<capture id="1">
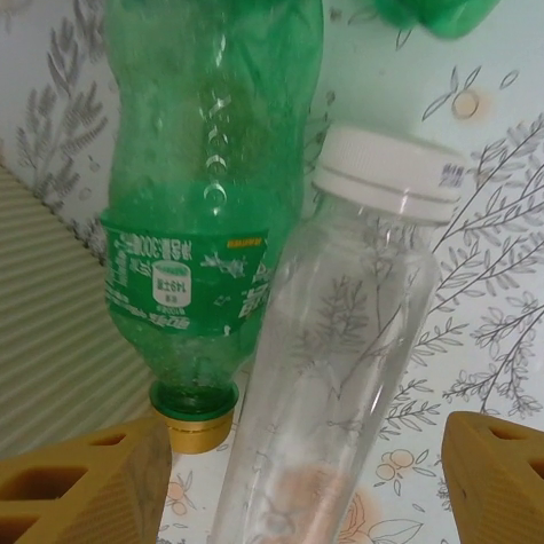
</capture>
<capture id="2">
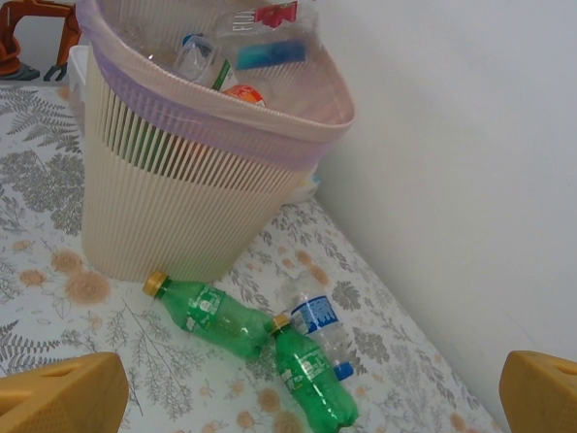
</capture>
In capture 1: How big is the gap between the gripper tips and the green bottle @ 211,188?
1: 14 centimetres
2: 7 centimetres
2: 7 centimetres
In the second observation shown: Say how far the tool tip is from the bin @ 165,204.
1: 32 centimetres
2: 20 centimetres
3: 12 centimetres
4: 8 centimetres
1: 32 centimetres
